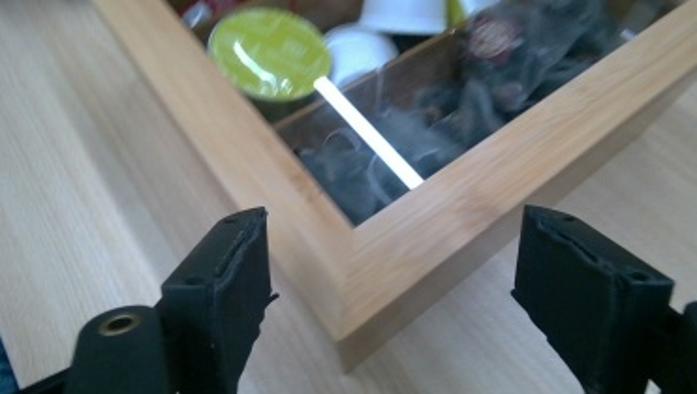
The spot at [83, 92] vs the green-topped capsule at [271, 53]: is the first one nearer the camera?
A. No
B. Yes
A
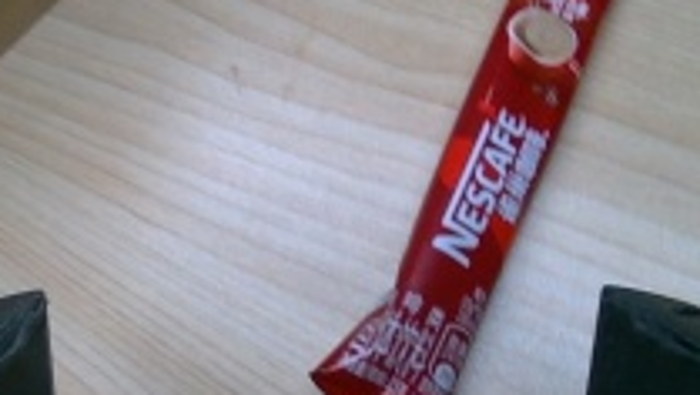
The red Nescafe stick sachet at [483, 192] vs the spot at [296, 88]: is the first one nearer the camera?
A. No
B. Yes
B
